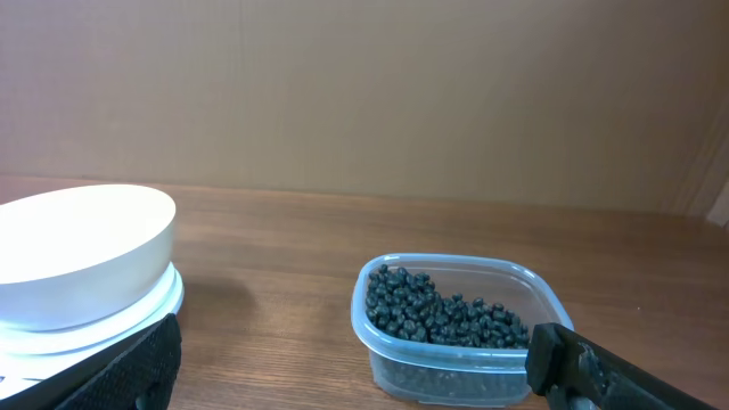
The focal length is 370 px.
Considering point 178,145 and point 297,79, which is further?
point 178,145

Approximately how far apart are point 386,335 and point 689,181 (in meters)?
0.63

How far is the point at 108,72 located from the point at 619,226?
0.83m

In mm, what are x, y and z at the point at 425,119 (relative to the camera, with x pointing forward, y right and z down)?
(577, 101, -133)

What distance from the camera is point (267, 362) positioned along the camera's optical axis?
0.31 meters

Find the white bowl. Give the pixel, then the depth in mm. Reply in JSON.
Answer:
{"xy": [80, 242], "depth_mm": 371}

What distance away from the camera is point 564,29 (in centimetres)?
51.0

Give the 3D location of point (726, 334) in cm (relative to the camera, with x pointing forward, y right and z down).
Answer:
(36.4, 36.2, 12.9)

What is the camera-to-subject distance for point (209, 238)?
492 mm

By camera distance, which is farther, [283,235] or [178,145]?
[178,145]

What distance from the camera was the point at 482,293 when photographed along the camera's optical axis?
0.34m

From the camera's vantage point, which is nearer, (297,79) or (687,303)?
(687,303)

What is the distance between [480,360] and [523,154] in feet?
1.44

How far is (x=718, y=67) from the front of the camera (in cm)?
51.8

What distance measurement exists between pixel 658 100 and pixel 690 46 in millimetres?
76

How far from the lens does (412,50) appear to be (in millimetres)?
536

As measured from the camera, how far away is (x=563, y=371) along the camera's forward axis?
84mm

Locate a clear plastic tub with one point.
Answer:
[376, 343]

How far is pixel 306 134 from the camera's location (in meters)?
0.60
